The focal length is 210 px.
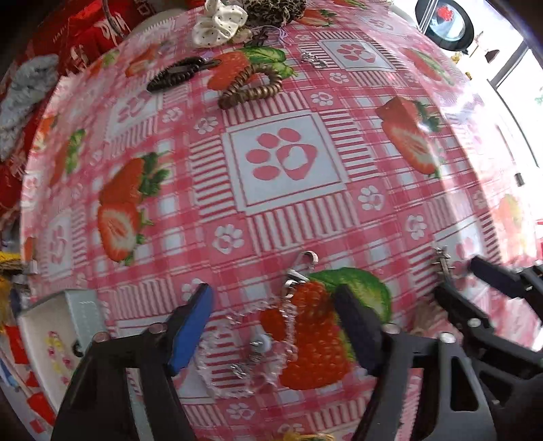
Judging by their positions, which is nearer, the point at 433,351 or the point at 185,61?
the point at 433,351

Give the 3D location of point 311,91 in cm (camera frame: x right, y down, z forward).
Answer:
(3.2, -12.0, 14.8)

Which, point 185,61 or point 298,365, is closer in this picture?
point 298,365

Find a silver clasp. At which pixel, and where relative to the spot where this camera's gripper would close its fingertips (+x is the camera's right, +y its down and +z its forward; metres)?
(261, 343), offset (-0.007, 0.033, -0.015)

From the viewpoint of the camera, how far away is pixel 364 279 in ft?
0.40

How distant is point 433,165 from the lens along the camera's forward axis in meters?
0.13

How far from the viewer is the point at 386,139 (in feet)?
0.45

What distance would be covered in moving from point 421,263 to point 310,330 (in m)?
0.09

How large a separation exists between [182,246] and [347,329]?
11.0 cm

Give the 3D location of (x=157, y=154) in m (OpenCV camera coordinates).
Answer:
(-0.093, -0.063, 0.142)

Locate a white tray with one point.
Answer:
(81, 305)

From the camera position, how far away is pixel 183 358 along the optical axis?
0.202 feet

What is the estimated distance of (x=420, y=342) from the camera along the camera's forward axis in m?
0.06

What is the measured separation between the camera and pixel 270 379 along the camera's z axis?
11.1 centimetres

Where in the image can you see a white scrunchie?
[217, 24]

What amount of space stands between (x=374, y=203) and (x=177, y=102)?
18.8cm

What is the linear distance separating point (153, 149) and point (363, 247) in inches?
6.89

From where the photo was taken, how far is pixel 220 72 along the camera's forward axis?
15.7 cm

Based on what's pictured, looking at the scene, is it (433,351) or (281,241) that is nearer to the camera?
(433,351)

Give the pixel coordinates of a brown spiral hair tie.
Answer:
(251, 88)

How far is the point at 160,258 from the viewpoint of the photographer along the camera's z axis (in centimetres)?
12.7

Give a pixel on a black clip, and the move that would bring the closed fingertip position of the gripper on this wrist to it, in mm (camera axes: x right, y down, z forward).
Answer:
[179,73], offset (-95, -195, 20)
